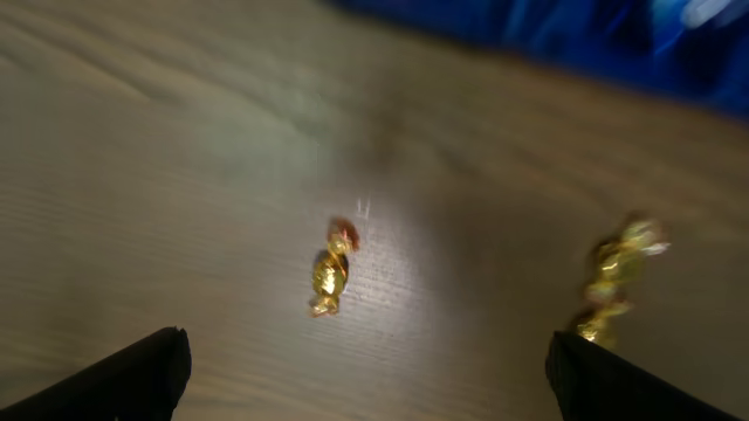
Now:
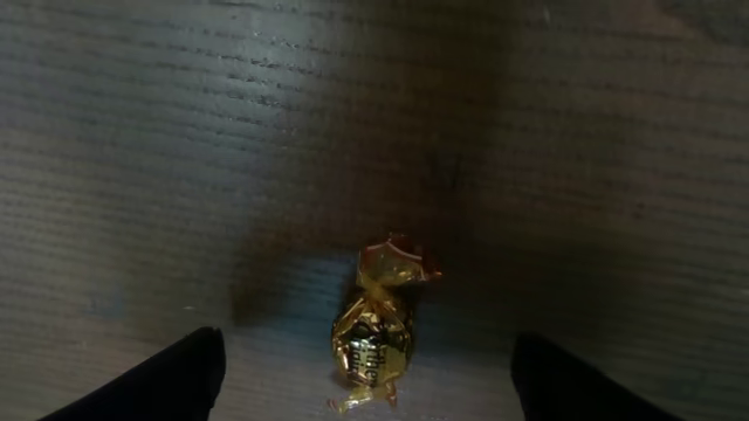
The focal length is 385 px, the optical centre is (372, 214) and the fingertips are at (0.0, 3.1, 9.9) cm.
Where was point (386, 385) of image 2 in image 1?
[337, 296]
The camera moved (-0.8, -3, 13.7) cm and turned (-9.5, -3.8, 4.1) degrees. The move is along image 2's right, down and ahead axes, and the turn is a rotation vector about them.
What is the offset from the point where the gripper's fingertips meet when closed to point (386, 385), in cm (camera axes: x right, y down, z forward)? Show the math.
In image 1: (337, 296)
Lens distortion: small
Without the rotation = (337, 296) rotated by (9.5, 3.8, -4.1) degrees = (367, 232)
Shift in y = 232 - 385 = -153 px
Pixels from centre = 232 - 214 = 18 px
Depth = (focal length × move down - pixels from centre × move ahead) / shift = (385 × (-3) - 18 × 13.7) / (-153) = (-1155 - 246.6) / (-153) = -1401.6 / (-153) = 9.2 cm
Right of the camera = (x - centre x) × depth / focal length = (386 - 372) × 9.2 / 385 = 0.3 cm
Down from the camera = (y - centre y) × depth / focal length = (385 - 214) × 9.2 / 385 = 4.1 cm
From the fingertips = (right, down, depth) - fingertips = (0.3, 4.1, 9.2) - (0.0, 3.1, 9.9) = (0.3, 1.0, -0.7) cm
If I closed now, would that point be between the fingertips? yes
